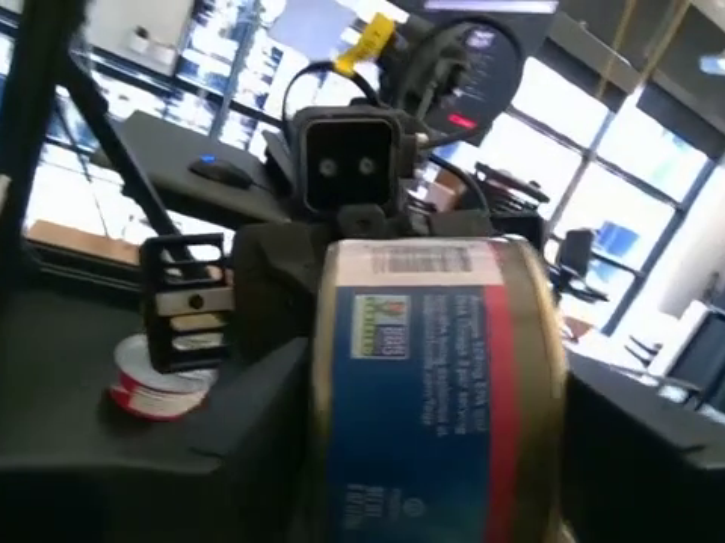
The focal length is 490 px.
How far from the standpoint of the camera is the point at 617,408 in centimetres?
7.0

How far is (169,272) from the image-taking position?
19.7cm

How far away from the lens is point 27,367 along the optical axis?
41.2cm

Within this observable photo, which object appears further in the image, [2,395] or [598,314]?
[598,314]

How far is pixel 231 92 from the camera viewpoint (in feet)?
10.144

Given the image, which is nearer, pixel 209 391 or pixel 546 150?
pixel 209 391

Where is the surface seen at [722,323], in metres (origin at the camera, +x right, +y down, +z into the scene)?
(2.611, 0.378, 3.438)

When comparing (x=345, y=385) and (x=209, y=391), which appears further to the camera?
(x=209, y=391)

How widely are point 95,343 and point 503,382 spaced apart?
48.8 centimetres

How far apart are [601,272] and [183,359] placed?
488.2 cm

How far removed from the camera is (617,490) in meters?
0.070

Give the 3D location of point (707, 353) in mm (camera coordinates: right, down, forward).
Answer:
(2532, 604, 3484)

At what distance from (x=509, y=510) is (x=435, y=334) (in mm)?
33

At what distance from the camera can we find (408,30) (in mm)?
441

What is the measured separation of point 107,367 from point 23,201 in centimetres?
19.8

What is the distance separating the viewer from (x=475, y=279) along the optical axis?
0.090 m

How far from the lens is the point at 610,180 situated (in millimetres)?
4211

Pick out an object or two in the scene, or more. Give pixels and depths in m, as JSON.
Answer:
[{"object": "can", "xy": [333, 408], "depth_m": 0.082}]
